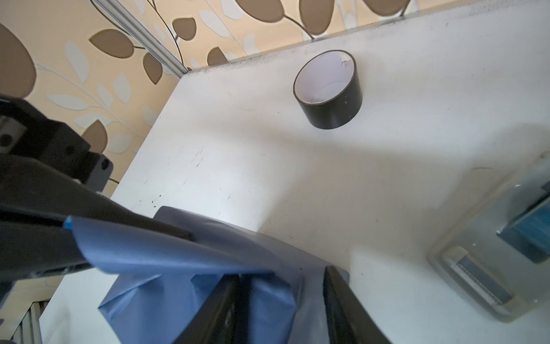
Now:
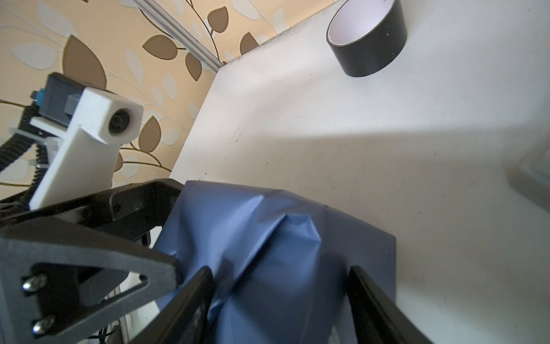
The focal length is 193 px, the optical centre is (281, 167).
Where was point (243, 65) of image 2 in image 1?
[210, 80]
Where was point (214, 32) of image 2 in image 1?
[179, 38]
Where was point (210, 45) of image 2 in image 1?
[174, 50]
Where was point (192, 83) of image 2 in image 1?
[150, 86]
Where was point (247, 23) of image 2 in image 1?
[217, 38]
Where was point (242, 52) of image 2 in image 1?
[210, 64]
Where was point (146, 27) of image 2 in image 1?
[95, 19]
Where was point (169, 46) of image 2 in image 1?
[123, 43]
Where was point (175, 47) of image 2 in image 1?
[131, 45]
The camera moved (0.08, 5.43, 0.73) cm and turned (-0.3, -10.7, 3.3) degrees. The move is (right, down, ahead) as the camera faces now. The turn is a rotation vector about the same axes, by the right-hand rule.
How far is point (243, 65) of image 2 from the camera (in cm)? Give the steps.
In image 1: (210, 80)
Lens distortion: small, but non-square pixels can throw off triangulation
Estimated depth ≈ 54.8 cm
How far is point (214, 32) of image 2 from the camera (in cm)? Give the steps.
In image 1: (179, 38)
Lens distortion: small, but non-square pixels can throw off triangulation
Estimated depth ≈ 59.8 cm
